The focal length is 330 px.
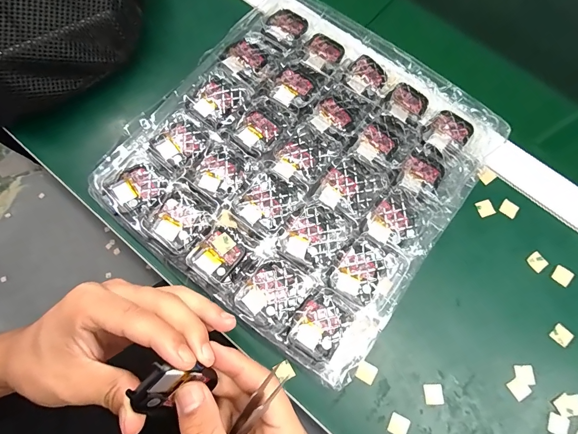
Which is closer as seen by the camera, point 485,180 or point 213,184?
point 213,184

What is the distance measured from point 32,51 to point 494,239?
47.3 centimetres

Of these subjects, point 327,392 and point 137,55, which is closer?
point 327,392

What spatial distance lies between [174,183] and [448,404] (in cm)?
30.6

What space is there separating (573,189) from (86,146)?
50.9cm

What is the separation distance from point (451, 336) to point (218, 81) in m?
0.32

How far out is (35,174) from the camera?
1021mm

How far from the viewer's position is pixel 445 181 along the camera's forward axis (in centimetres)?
29.8

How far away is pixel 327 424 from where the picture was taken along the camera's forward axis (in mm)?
286

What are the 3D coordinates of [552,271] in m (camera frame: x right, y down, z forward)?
(0.251, 0.052, 0.333)

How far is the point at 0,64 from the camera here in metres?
0.28

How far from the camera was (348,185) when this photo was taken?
28.8 centimetres

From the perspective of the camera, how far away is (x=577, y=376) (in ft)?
1.01

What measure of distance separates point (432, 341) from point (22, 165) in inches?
49.27

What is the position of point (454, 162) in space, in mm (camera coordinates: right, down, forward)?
(146, -48, 303)

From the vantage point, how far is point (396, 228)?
0.28 metres

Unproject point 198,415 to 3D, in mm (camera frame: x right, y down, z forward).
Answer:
(-52, 113, 186)

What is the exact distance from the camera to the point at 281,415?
0.20 meters

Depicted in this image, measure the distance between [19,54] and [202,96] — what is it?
16.6cm

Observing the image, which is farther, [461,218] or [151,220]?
[461,218]

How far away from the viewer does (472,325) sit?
1.041 feet

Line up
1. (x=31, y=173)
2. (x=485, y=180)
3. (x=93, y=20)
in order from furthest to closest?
(x=31, y=173) > (x=485, y=180) > (x=93, y=20)

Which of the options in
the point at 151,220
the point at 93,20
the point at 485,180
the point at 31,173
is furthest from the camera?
the point at 31,173
